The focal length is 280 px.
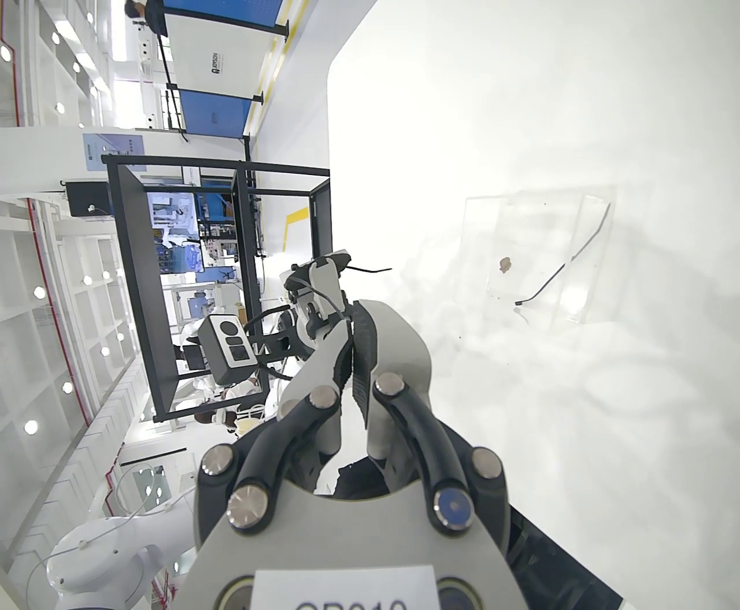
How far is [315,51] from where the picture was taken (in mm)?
1755

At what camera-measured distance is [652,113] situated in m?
0.155

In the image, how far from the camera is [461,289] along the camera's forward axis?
1.023ft

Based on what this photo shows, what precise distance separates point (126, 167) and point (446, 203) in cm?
90.0

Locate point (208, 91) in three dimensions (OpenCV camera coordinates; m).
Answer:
(-1.480, -1.896, 2.492)

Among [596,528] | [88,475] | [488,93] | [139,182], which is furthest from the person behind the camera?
[88,475]

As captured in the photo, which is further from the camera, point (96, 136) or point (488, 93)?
point (96, 136)

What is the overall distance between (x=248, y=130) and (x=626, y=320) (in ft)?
13.894

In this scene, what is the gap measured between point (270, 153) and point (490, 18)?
3.298 m

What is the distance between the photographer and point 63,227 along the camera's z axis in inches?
129.11

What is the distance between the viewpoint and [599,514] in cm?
20.5

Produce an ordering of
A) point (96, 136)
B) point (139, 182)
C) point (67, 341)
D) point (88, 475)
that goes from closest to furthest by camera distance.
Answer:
point (139, 182) → point (96, 136) → point (88, 475) → point (67, 341)

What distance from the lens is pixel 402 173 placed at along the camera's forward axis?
378 mm

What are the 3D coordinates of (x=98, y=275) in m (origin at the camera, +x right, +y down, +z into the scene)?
(-3.935, -0.297, 3.894)

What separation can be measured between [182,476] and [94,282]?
10.091ft

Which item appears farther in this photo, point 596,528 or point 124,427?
point 124,427

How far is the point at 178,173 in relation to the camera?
9.695 ft

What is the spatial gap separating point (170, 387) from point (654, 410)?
1132 mm

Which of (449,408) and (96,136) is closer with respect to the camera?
(449,408)

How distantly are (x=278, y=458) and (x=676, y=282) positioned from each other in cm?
23.1

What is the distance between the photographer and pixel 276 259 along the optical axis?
3.315m

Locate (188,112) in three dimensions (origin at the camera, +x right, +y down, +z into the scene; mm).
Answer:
(-1809, -1847, 2707)

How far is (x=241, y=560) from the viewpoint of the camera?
0.049 meters
